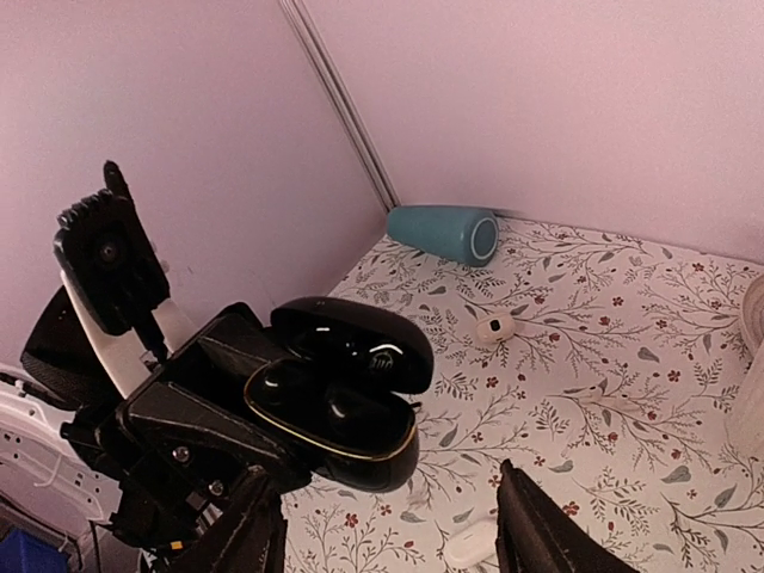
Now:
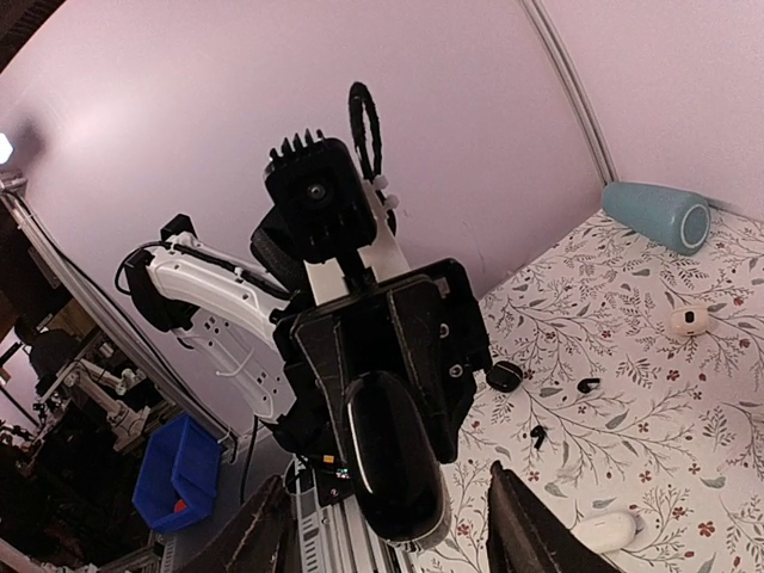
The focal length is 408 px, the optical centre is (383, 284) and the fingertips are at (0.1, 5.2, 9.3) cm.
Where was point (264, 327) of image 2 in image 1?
[57, 442]
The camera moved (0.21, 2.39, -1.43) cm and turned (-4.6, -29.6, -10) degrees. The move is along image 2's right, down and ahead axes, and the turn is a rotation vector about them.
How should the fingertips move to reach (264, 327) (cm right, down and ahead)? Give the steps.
In image 1: (57, 442)
Lens distortion: too large to triangulate
Depth: about 33.9 cm
Right of the camera: about -10.2 cm
Down from the camera: about 3.7 cm
Offset = (right, down, depth) - fingertips = (-10.2, 3.7, 33.9) - (0.1, 5.2, 9.3) = (-10.3, -1.5, 24.6) cm
Is that point where the fingertips would close? no
